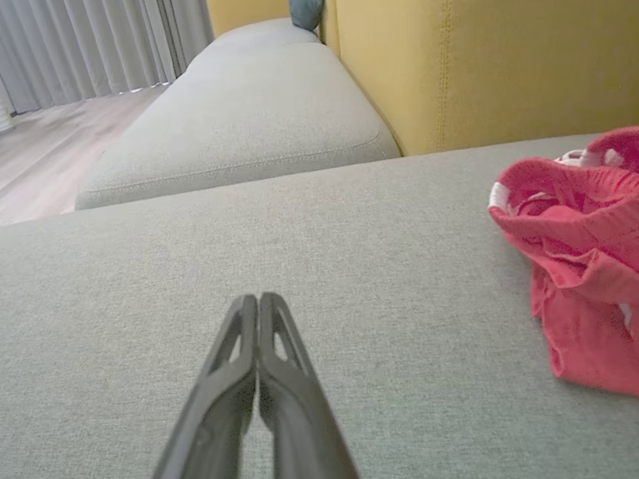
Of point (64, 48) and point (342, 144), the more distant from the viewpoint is point (64, 48).
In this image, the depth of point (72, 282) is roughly 12.9 inches.
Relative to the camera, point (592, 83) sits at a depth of 22.9 inches.
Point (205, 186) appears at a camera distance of 26.4 inches.
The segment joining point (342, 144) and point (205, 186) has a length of 8.9 inches.
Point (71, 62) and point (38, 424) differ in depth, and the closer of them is point (38, 424).
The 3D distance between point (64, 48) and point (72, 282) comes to 157.0 inches.
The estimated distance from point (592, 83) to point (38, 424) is 26.9 inches.
